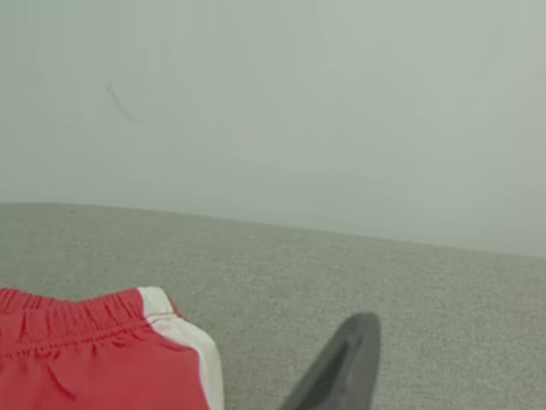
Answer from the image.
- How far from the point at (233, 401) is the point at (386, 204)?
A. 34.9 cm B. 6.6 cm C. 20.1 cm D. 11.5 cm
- A. 34.9 cm
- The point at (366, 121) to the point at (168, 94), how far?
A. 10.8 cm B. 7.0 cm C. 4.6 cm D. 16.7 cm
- D. 16.7 cm
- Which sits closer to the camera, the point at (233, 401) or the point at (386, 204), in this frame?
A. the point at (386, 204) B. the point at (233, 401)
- B. the point at (233, 401)
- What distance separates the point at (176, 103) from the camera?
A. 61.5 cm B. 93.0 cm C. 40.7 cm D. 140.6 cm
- A. 61.5 cm
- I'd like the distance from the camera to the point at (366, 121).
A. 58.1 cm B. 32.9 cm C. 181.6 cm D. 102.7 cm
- A. 58.1 cm
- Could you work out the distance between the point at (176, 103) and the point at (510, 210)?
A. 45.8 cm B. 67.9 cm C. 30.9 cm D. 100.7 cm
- C. 30.9 cm
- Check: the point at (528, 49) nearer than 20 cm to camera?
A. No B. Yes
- A. No
